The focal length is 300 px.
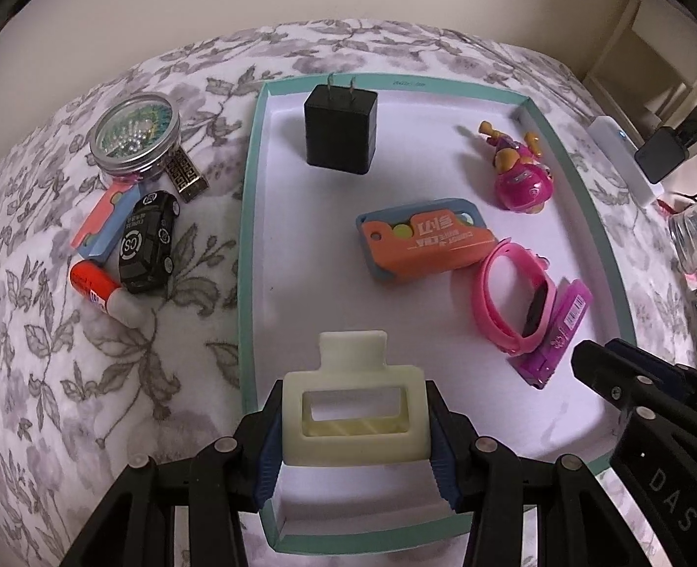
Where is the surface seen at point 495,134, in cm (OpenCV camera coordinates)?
(10.7, -11.3, 18.5)

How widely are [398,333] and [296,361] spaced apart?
0.179 ft

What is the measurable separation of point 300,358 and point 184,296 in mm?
81

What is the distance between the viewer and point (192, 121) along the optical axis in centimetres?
21.7

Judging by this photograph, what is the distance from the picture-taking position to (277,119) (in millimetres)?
210

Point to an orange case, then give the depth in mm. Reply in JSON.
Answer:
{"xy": [427, 241], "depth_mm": 148}

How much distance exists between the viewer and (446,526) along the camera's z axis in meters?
0.10

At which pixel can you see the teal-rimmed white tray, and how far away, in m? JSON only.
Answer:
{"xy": [248, 268], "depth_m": 0.144}

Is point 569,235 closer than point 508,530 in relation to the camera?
No

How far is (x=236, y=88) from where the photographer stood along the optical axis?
23.1 cm

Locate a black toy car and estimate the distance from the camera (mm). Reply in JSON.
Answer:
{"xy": [148, 244], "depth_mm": 148}

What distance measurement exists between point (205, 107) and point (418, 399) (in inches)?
11.29

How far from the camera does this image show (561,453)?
0.13 m

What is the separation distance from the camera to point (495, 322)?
0.464 ft

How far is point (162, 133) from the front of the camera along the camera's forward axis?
0.513ft

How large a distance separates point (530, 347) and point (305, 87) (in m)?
0.23

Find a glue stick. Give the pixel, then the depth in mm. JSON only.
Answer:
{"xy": [104, 293], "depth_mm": 140}

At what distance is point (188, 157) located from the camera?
0.601ft

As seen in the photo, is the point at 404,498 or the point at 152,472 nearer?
the point at 152,472

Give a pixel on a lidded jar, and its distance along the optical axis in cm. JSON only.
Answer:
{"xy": [133, 131], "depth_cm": 15.3}

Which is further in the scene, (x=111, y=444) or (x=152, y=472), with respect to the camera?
(x=111, y=444)

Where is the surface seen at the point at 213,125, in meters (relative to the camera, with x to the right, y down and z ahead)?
(-0.114, -0.136, 0.213)

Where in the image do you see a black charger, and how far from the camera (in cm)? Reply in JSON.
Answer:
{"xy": [342, 126], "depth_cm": 15.6}
